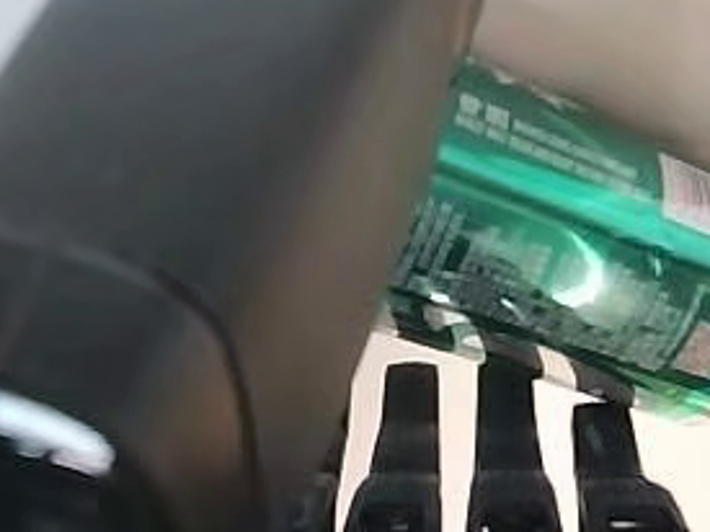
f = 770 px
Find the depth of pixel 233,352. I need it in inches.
2.0 inches.
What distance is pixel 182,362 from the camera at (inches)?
1.9 inches.
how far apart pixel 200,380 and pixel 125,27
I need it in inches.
1.1 inches.
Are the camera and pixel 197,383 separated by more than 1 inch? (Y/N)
Y.
